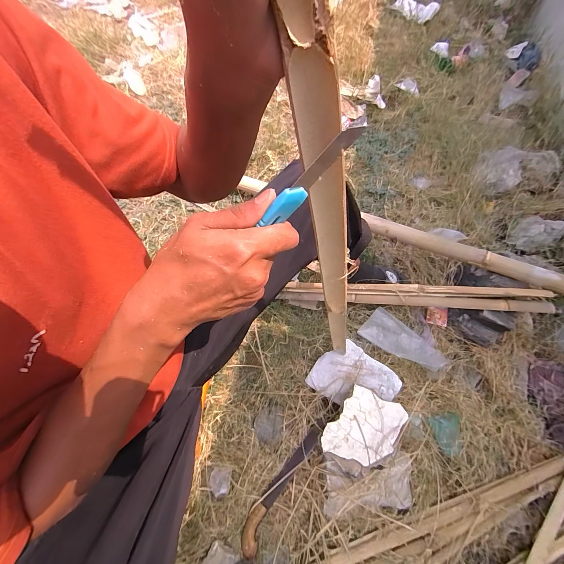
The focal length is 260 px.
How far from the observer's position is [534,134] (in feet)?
3.72

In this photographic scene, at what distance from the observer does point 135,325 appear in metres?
0.19

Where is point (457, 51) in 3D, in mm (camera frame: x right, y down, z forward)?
(943, -1235, 1390)

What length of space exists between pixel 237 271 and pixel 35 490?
0.23m

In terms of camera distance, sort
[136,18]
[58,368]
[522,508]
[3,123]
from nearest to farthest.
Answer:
[3,123] → [58,368] → [522,508] → [136,18]

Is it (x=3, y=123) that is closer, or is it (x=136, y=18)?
(x=3, y=123)

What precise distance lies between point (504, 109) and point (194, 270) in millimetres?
1659

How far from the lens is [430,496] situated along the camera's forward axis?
591 mm

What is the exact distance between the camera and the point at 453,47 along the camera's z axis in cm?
141.4

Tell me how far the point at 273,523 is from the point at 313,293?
56.0 centimetres

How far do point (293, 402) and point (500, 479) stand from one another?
521 mm

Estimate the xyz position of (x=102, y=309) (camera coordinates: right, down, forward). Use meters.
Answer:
(-0.188, 0.029, 0.272)

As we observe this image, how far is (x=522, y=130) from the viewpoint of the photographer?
117.1cm

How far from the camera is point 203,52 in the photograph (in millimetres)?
118

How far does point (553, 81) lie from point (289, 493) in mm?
1881

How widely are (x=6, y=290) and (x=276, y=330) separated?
0.61 metres

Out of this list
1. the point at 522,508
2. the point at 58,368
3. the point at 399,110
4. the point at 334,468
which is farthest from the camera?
the point at 399,110

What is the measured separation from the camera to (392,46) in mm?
1352

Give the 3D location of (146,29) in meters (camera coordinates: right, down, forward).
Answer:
(-0.740, -1.376, 1.415)

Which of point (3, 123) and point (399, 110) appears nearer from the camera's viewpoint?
point (3, 123)

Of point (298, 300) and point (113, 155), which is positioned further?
point (298, 300)

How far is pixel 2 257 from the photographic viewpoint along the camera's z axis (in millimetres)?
162

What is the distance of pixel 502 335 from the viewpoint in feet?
2.47
